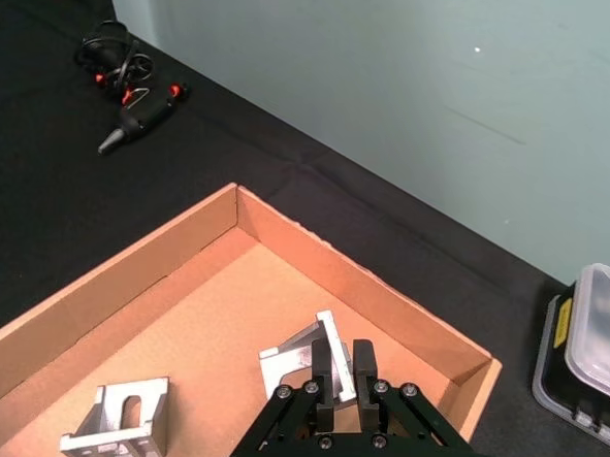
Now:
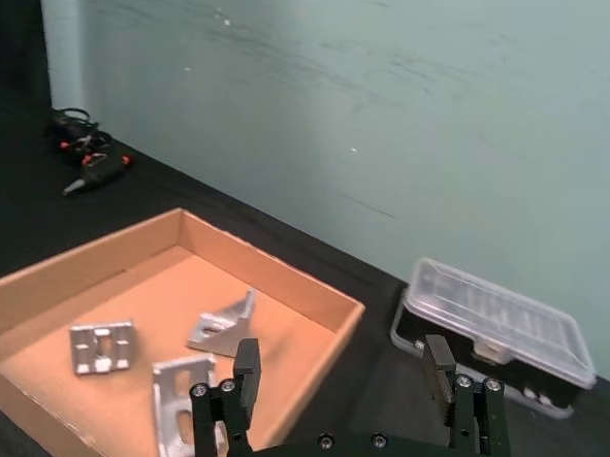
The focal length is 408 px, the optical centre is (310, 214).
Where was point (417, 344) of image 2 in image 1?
[580, 417]
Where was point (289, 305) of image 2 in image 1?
[384, 330]
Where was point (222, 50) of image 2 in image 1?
out of view
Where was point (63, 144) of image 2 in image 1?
[98, 77]
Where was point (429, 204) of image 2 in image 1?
[583, 130]
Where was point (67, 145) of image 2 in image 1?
[102, 79]
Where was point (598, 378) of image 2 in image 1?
out of view
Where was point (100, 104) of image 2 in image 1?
out of view
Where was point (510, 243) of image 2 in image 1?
out of view
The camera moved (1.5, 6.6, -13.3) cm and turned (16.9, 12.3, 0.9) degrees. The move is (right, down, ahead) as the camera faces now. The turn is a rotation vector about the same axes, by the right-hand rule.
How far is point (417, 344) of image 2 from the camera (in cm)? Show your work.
Same point in image 1: (580, 417)
Lens distortion: small
Without the rotation = (580, 417) rotated by (-16.9, -12.3, -0.9) degrees = (512, 554)
Parallax in y = 554 - 344 = 210 px
Pixels from centre = 554 - 214 = 340 px
Depth = (focal length * move down - pixels from centre * move ahead) / parallax = (408 * 6.6 - 340 * (-13.3)) / 210 = (2692.8 - (-4522)) / 210 = 7214.8 / 210 = 34.4 cm
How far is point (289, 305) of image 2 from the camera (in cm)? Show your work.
Same point in image 1: (384, 330)
Lens distortion: small
Without the rotation = (384, 330) rotated by (-16.9, -12.3, -0.9) degrees = (302, 473)
Parallax in y = 473 - 305 = 168 px
Pixels from centre = 473 - 214 = 259 px
Depth = (focal length * move down - pixels from centre * move ahead) / parallax = (408 * 6.6 - 259 * (-13.3)) / 168 = (2692.8 - (-3444.7)) / 168 = 6137.5 / 168 = 36.5 cm
